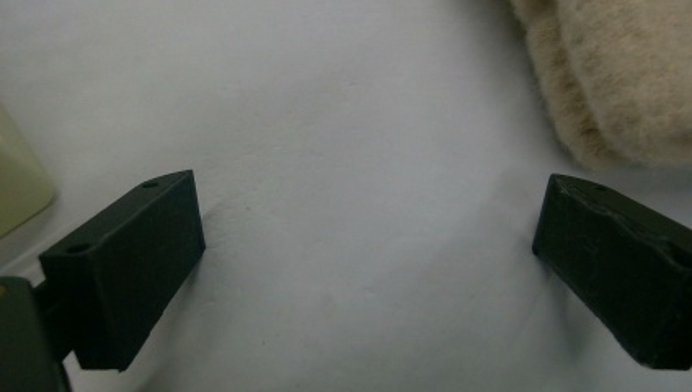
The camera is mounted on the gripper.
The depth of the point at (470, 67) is 0.127 metres.
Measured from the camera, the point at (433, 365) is 0.086 metres away.
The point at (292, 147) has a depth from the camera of 0.110 metres.
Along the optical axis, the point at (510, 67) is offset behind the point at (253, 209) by 0.026 metres.
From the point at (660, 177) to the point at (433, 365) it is 0.094 metres.
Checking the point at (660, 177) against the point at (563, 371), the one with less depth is the point at (563, 371).
